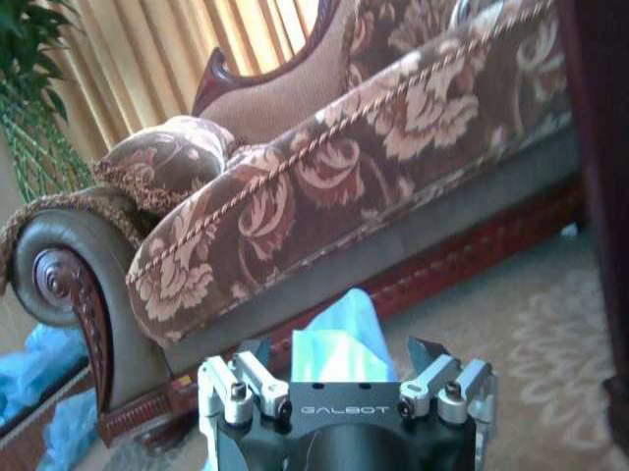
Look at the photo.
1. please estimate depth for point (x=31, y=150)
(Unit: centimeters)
153.5 centimeters
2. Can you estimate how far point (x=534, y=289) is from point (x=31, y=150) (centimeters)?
209.1 centimeters
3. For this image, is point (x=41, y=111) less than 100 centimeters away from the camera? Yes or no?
no
